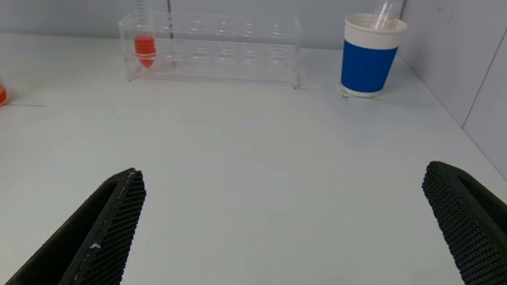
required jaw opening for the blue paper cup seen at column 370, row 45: 6.3 cm
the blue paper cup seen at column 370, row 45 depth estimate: 45.3 cm
